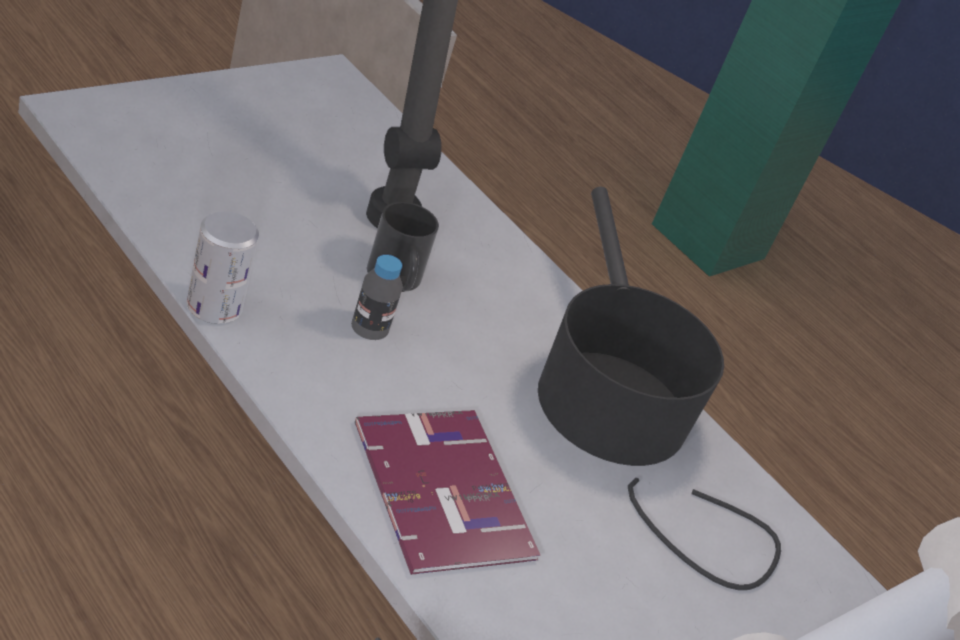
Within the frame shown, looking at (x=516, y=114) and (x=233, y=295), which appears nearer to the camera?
(x=233, y=295)

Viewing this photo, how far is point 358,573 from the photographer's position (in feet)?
7.309

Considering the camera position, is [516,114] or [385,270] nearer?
[385,270]

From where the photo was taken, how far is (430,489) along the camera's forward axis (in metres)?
1.442

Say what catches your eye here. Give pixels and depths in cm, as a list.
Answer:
- pot (633, 356): 170.9 cm
- mug (405, 245): 165.0 cm

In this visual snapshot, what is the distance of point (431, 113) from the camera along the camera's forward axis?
169.9cm

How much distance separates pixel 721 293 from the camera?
10.362 ft

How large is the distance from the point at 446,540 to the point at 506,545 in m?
0.066

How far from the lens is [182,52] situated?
329.7cm

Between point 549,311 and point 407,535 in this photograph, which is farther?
point 549,311

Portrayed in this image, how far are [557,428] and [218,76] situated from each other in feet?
2.563

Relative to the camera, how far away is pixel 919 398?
3.060 metres

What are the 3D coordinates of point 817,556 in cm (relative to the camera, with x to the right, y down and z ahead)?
(39.2, 27.5, 154.5)

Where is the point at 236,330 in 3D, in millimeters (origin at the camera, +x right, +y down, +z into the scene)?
(-285, 12, 1560)

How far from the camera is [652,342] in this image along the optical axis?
5.535 ft

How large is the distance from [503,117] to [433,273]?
181.4cm

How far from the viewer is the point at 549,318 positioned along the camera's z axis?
1744 millimetres

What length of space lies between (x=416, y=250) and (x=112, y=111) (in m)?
0.501
